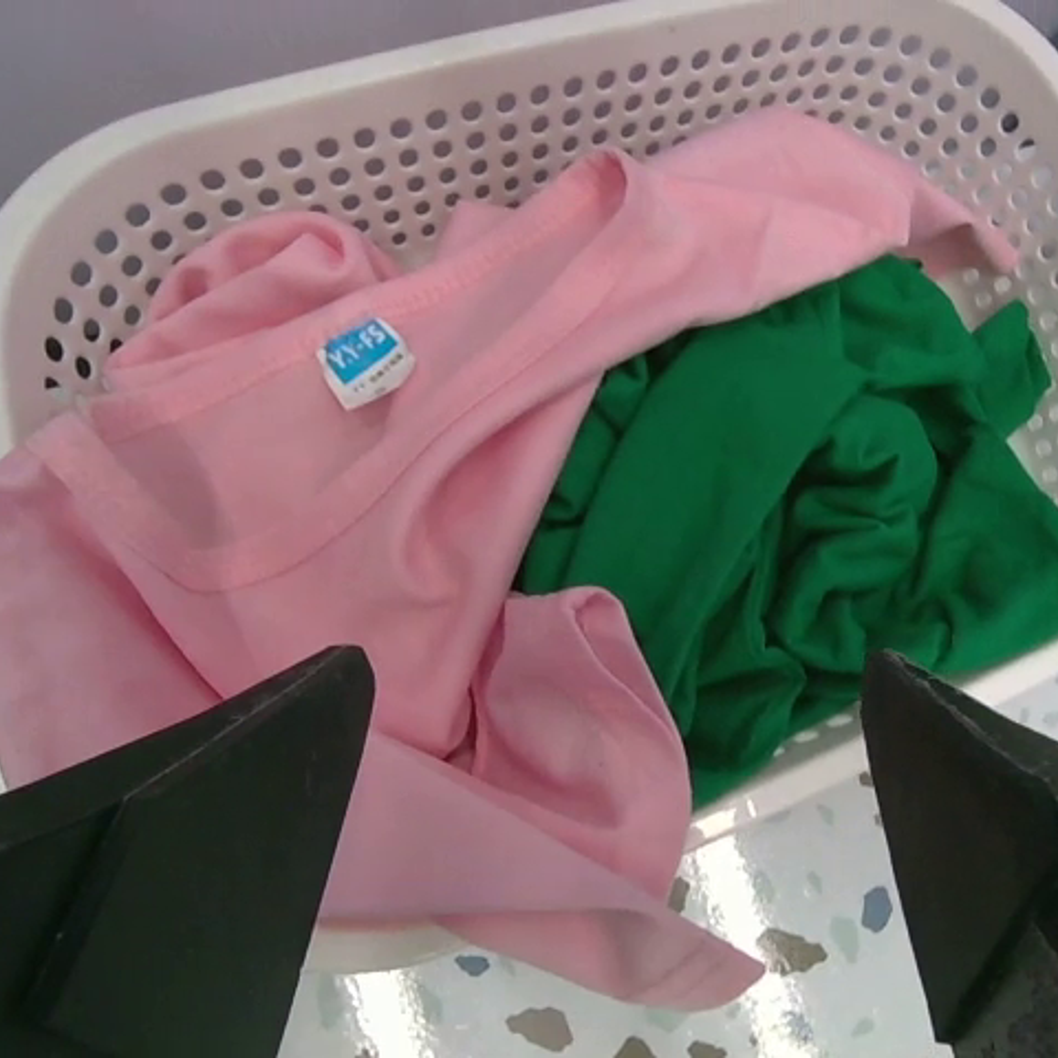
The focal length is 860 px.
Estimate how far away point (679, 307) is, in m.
0.254
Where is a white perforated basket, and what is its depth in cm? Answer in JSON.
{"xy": [378, 142], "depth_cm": 26.7}
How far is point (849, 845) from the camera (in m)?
0.317
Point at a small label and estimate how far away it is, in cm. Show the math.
Position in the image: (369, 362)
Edges: (327, 381), (403, 343)
Span in pixels = sqrt((403 - 327)^2 + (381 - 343)^2) = 85 px
True span: about 2.5 cm
Depth = focal length * true span / span in pixels = 860 * 2.5 / 85 = 25.3 cm
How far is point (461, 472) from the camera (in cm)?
23.7
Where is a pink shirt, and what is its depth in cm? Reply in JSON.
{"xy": [184, 538], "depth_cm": 23.9}
